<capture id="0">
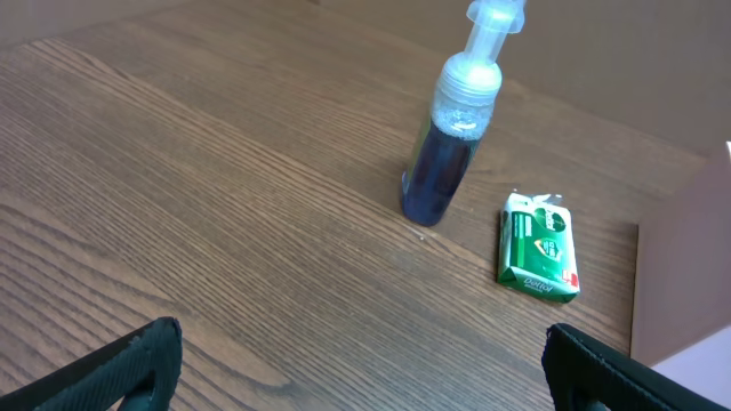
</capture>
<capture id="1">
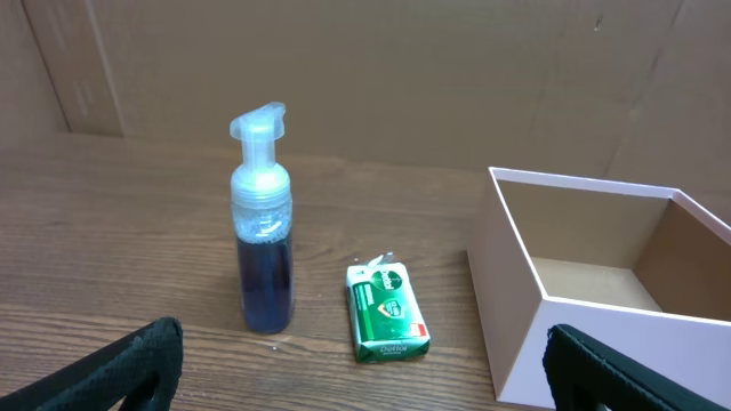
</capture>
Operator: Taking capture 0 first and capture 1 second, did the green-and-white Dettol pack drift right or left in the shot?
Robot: Left.
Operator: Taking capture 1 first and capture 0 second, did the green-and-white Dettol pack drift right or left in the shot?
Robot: Right.
